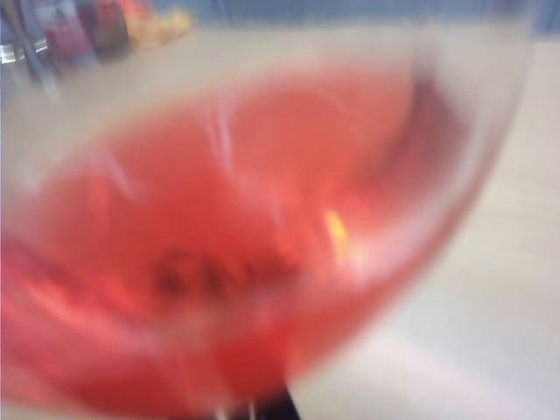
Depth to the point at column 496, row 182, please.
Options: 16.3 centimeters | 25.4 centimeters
25.4 centimeters
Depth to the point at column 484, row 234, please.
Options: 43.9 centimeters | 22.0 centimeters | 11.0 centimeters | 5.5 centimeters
22.0 centimeters
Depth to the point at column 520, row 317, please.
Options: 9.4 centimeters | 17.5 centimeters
17.5 centimeters
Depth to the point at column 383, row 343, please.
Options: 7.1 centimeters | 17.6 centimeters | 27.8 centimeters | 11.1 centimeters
17.6 centimeters
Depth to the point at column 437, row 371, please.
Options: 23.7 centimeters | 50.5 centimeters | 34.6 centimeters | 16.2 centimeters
16.2 centimeters
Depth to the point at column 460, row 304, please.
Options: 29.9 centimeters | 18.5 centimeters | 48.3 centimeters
18.5 centimeters
